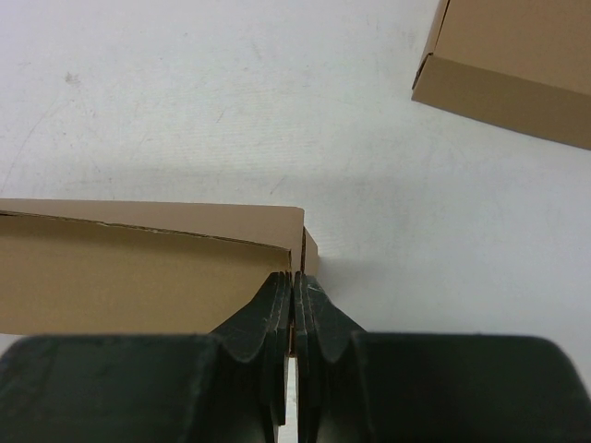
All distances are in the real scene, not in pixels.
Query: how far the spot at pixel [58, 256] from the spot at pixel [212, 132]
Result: Roughly 9.1 inches
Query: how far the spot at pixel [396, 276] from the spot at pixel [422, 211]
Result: Roughly 2.6 inches
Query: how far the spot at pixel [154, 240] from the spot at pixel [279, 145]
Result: Roughly 8.6 inches
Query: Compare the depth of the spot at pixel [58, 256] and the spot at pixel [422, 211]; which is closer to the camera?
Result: The spot at pixel [58, 256]
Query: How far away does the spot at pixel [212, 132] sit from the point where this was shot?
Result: Roughly 15.0 inches
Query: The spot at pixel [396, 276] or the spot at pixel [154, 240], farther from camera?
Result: The spot at pixel [396, 276]
